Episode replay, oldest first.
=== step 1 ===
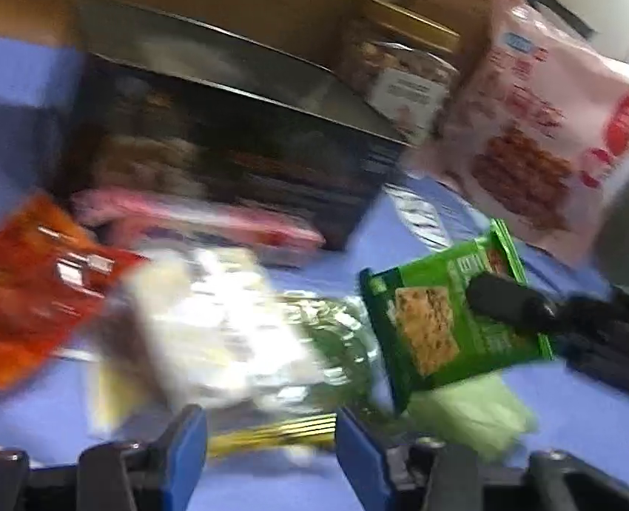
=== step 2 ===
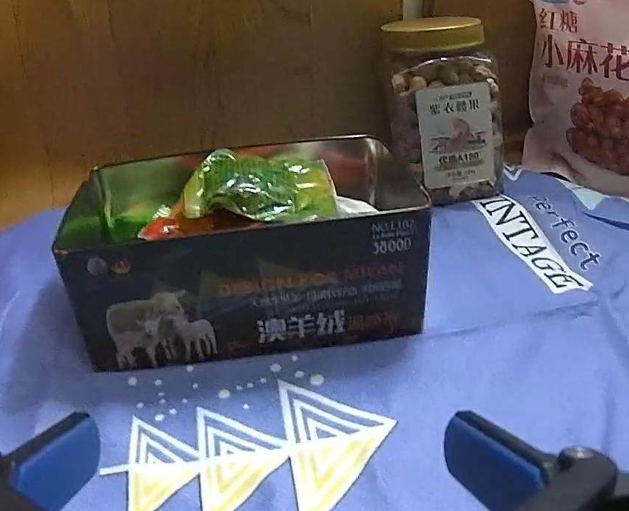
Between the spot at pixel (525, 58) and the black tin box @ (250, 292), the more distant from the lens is the spot at pixel (525, 58).
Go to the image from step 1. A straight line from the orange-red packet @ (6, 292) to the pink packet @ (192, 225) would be 100 mm long.
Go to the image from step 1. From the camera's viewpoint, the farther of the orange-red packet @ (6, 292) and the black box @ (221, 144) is the black box.
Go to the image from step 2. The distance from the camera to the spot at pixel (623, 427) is 255 mm.
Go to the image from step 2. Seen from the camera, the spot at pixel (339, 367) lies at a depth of 305 mm.
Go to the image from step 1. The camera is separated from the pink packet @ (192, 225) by 264 mm.
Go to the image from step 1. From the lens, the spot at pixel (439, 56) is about 458 mm away.
